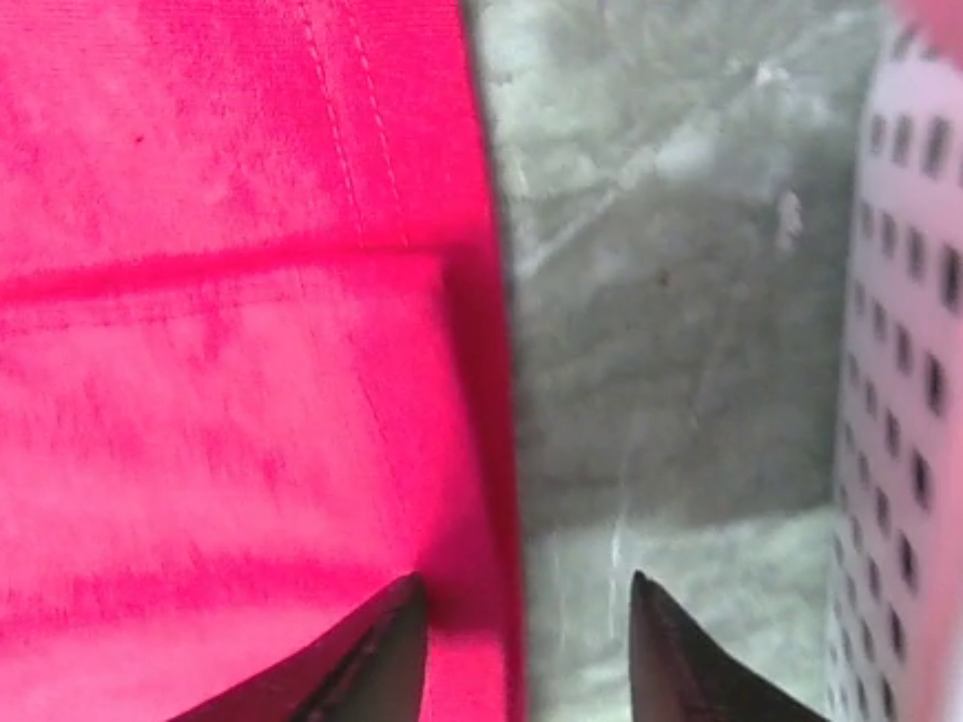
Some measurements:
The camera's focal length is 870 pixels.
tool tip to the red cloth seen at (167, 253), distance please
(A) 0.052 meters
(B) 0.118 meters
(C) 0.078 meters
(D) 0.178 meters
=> (C)
